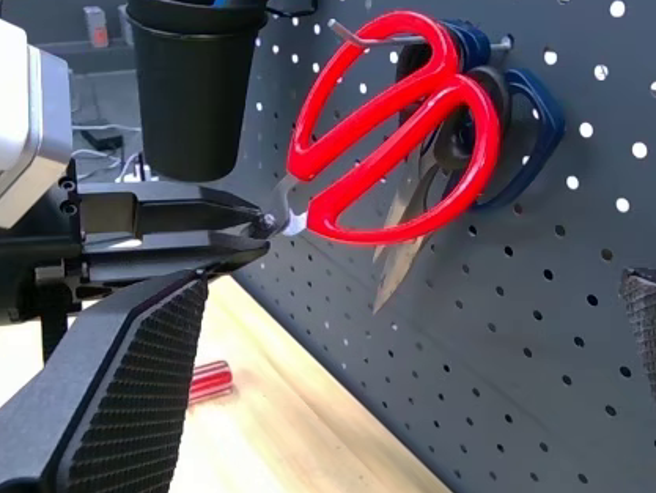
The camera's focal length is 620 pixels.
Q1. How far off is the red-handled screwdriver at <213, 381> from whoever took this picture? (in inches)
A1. Maybe 17.8 in.

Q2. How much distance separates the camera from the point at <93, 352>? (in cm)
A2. It's about 7.3 cm away.

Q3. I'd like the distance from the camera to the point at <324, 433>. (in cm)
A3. I'd estimate 41.9 cm.

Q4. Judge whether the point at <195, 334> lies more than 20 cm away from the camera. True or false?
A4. False

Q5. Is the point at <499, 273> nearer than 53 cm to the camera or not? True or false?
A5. True

